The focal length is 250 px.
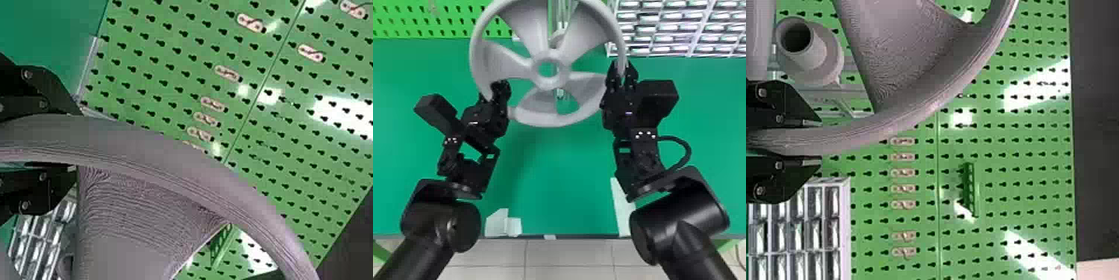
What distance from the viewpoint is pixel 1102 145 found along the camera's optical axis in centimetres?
103.7

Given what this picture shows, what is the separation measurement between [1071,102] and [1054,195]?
15.10 inches

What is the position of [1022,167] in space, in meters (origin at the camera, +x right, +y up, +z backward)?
(0.310, -0.094, -0.878)

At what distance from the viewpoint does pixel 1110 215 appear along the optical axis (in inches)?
41.01

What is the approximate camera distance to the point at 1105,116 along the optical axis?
1.04 meters

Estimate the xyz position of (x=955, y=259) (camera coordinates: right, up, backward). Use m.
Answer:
(0.074, -0.392, -0.822)

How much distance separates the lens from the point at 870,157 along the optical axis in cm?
79.2

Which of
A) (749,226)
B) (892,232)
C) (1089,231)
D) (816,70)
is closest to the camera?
(816,70)

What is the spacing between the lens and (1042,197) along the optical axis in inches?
35.31

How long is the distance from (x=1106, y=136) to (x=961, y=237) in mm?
726

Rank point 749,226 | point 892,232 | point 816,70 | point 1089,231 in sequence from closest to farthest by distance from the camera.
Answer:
point 816,70, point 749,226, point 892,232, point 1089,231

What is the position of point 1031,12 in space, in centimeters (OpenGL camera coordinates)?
(34.9, 45.5, -90.7)

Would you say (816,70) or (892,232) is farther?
(892,232)

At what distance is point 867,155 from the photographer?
787mm

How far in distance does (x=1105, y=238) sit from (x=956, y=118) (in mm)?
807

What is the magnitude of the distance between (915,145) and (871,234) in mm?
309

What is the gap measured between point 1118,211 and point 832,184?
1.11 meters

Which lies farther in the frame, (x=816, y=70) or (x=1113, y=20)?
(x=1113, y=20)

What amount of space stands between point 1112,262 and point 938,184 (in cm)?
82.8

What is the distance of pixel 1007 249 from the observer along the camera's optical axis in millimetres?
857

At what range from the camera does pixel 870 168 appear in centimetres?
78.1

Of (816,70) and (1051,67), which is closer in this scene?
(816,70)

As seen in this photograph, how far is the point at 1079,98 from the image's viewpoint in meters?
1.02
